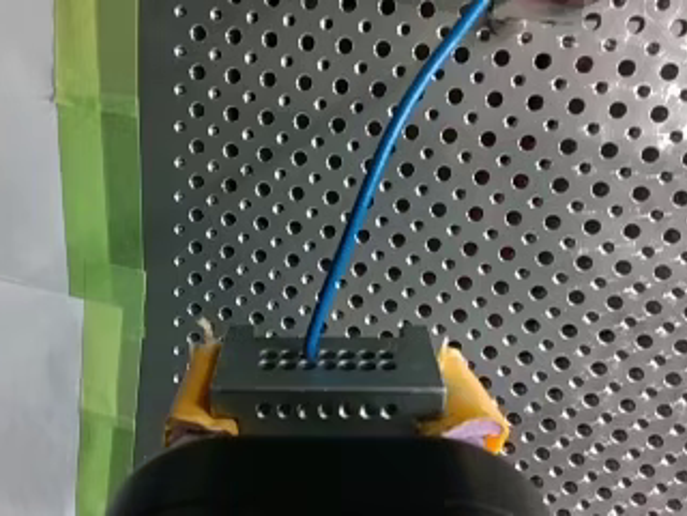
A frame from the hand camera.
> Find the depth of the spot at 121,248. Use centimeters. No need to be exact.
39
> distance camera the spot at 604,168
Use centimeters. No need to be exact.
34
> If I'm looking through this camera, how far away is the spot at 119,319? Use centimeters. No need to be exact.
41
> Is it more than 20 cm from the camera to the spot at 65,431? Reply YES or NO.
YES
